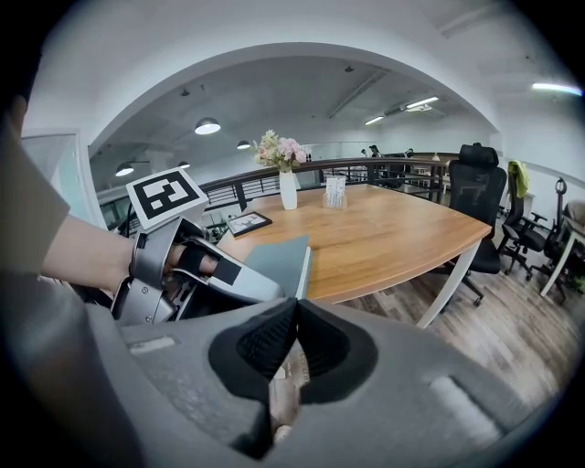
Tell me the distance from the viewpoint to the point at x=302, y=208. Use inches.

25.8 in

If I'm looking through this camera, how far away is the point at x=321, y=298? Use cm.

20.8 cm

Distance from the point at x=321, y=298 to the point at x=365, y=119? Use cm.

737.7 cm

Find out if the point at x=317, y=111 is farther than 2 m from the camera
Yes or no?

Yes

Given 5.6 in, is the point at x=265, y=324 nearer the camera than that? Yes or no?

Yes

